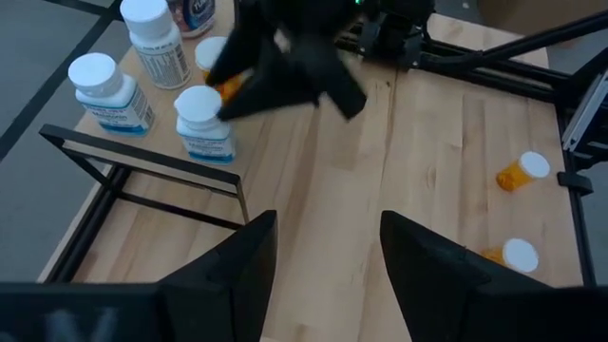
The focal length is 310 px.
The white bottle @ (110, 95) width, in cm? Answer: Roughly 5.2 cm.
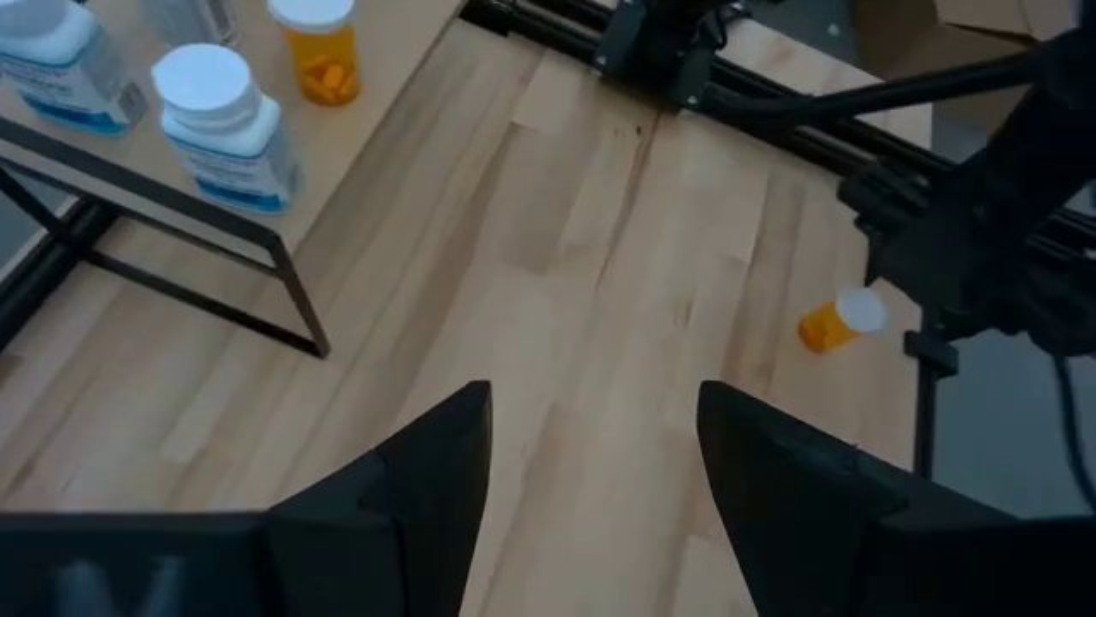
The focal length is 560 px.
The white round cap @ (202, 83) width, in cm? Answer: Roughly 3.9 cm.
